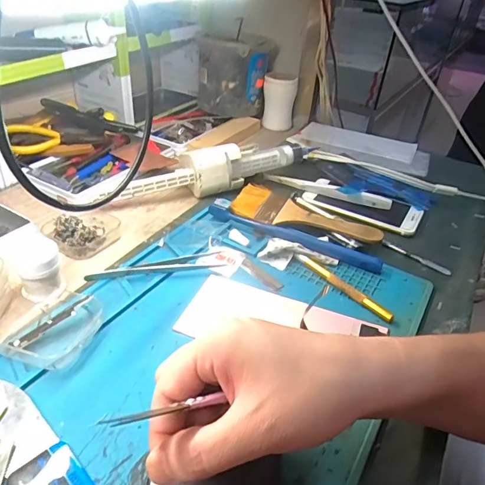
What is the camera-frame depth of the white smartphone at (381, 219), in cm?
50.7
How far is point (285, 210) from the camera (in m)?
0.460
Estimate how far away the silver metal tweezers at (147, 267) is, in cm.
38.1
